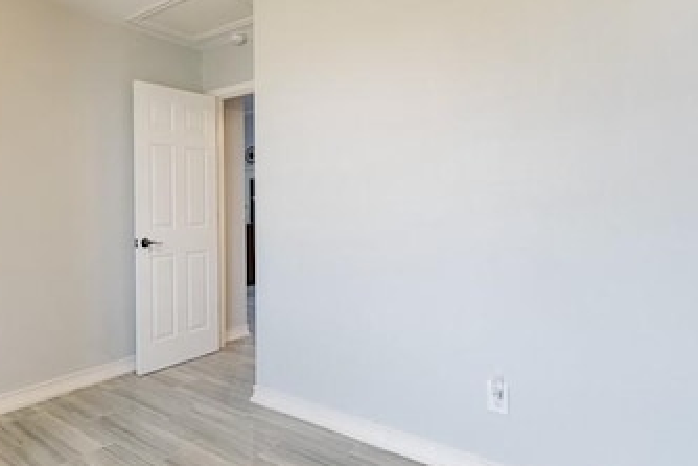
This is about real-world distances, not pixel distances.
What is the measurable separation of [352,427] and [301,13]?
2.25m

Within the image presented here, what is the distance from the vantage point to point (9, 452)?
1.96 metres

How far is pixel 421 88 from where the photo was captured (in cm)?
230

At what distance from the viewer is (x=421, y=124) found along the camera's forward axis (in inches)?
91.1

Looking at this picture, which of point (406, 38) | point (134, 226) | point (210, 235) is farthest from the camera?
point (210, 235)

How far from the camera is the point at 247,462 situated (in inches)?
85.2

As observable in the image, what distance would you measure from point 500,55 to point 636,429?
4.93 feet

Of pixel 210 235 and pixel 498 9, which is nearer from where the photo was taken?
pixel 498 9

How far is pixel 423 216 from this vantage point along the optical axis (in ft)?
7.68

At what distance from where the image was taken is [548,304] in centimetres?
214

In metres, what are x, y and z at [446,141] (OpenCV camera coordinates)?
(0.39, -0.43, 2.27)

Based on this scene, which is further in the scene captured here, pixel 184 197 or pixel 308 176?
pixel 184 197

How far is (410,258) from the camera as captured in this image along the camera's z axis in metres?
2.39

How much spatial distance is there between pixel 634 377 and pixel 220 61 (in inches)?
125

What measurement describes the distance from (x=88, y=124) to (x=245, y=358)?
2096mm

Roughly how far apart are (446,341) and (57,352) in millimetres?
2281

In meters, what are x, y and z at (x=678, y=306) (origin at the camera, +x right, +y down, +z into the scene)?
(1.06, 0.24, 1.95)

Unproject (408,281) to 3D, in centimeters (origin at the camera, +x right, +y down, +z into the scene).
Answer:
(23, 22, 240)

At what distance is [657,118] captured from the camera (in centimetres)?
193

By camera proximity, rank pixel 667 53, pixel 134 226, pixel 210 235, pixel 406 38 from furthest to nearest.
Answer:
pixel 210 235 > pixel 134 226 > pixel 406 38 > pixel 667 53

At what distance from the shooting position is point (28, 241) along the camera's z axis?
246cm

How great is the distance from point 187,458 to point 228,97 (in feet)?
8.78
